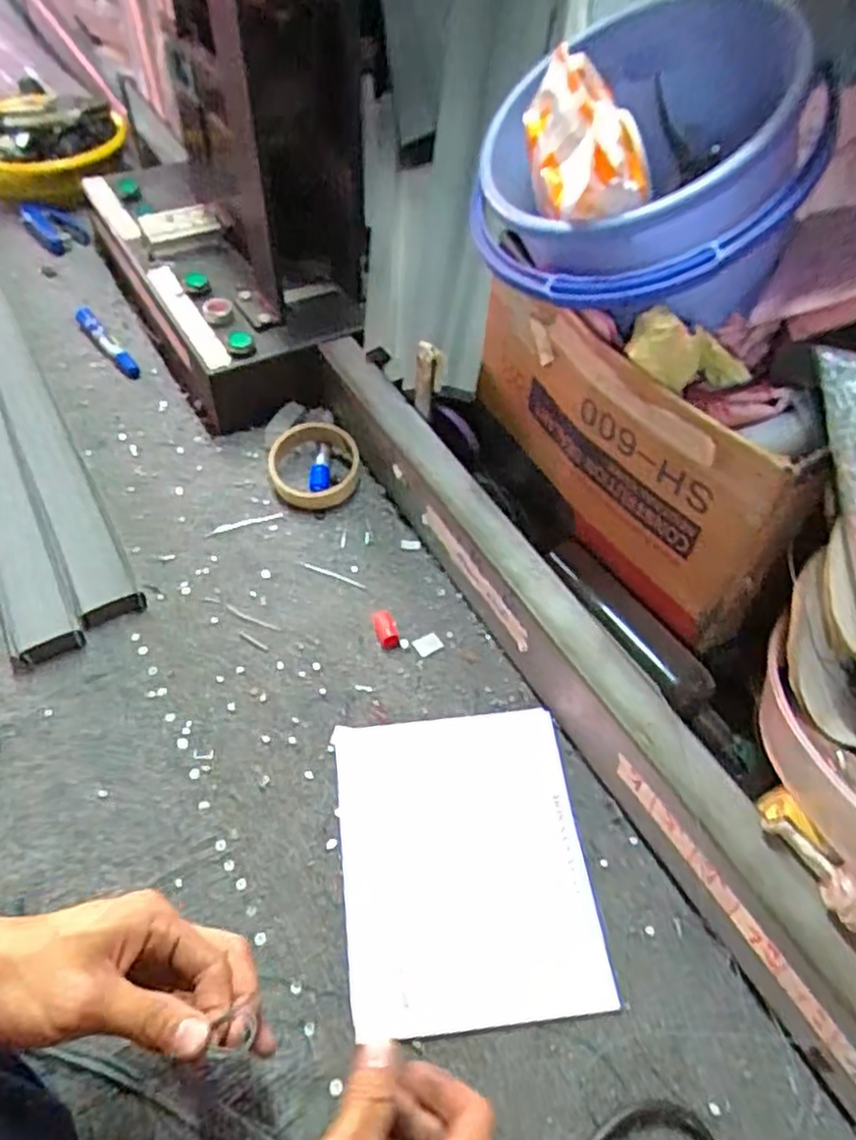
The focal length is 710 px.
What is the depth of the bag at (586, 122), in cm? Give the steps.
Endpoints: (565, 44), (595, 220)
Actual size ~ 10.6 cm
Apparent size = sqrt((595 - 565)**2 + (220 - 44)**2) = 179 px
Distance from the camera = focal length * actual size / apparent size = 710 * 10.6 / 179 = 42.0 cm
